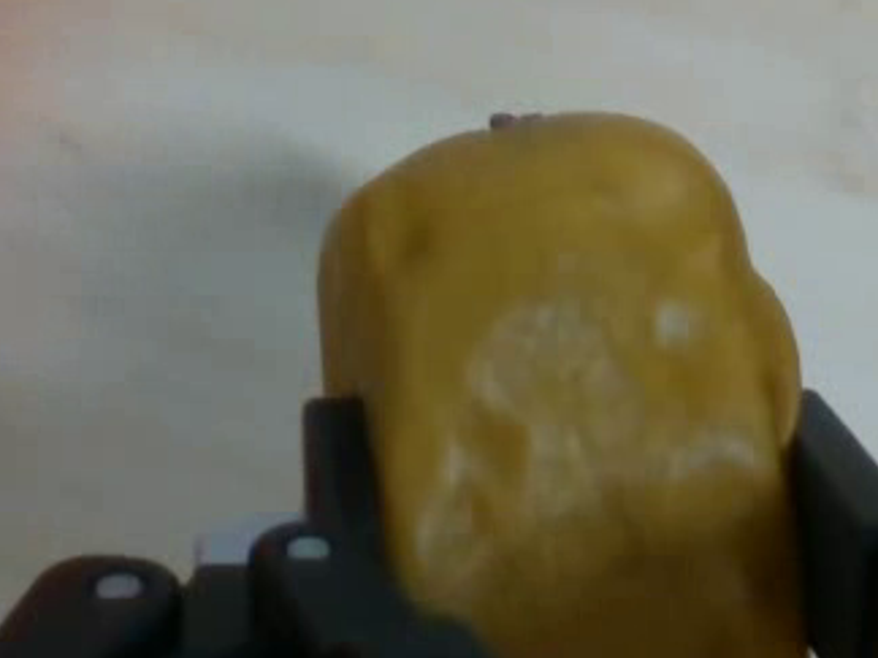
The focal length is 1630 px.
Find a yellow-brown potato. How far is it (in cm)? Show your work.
Location: (570, 391)
Endpoints: (372, 431), (797, 418)
Size in pixels = √((797 − 372)² + (431 − 418)²) = 425 px
True size ≈ 4.6 cm
Depth = focal length × true size ÷ size in pixels = 1630 × 4.6 ÷ 425 = 17.6 cm
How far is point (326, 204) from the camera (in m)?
0.294
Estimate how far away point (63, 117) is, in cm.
29.2
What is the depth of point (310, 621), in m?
0.130
